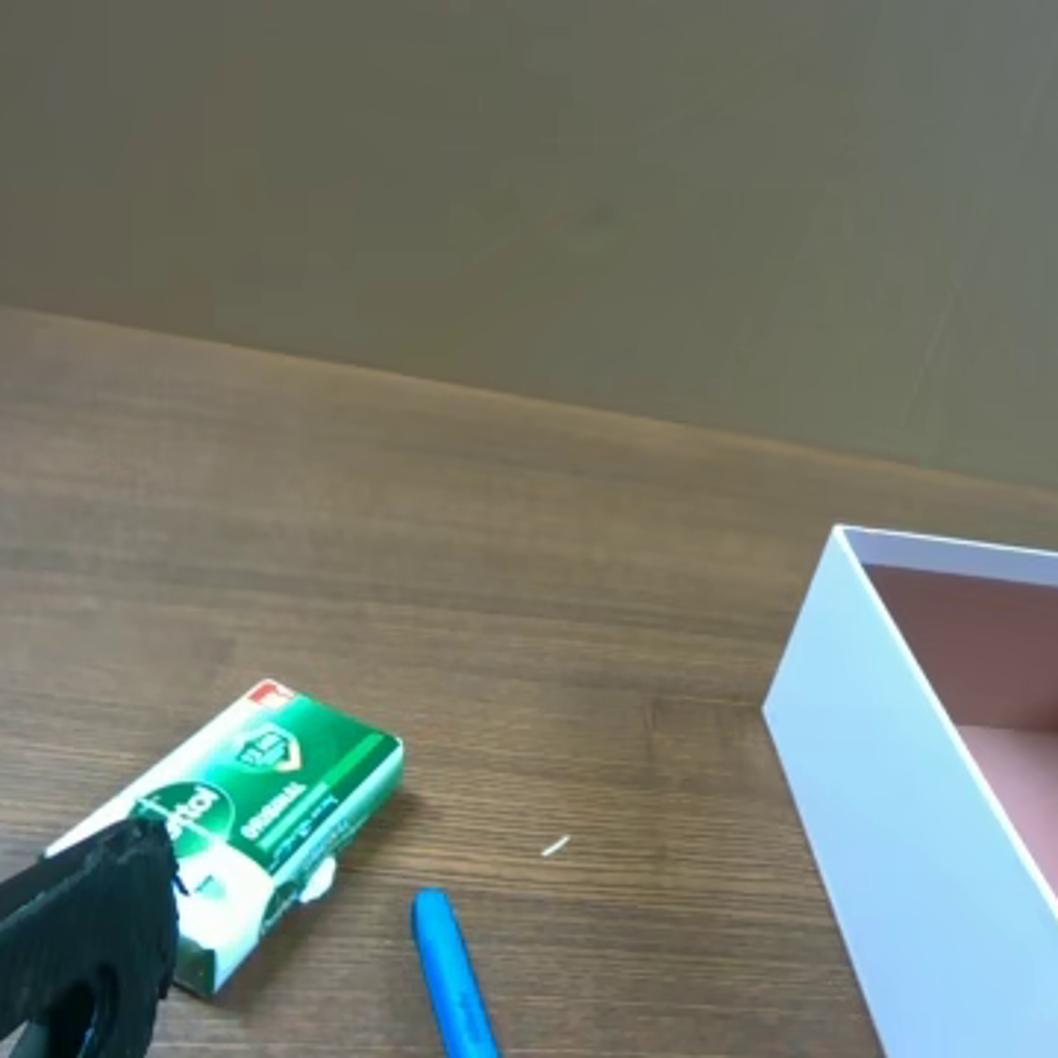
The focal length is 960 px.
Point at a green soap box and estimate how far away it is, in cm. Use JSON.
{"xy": [268, 789], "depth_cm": 27.3}
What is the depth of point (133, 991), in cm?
8.8
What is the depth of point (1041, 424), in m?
0.661
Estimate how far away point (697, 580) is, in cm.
47.6
